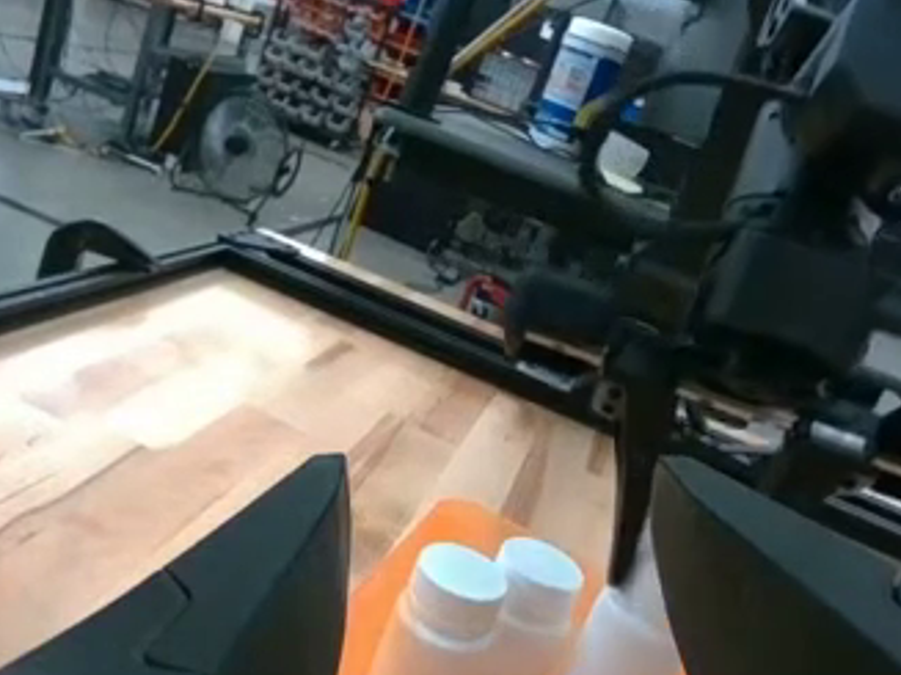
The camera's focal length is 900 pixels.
Prompt: How far does the TCP still need to travel forward to reach the level of the white cap @ (456, 590) in millimetres? A rough figure will do.
Response: 175

Prompt: Seen from my wrist camera, is the white cap @ (456, 590) above or below my line, and how far in millimetres? A rough figure will do. Use signs: + is down.
Response: 139

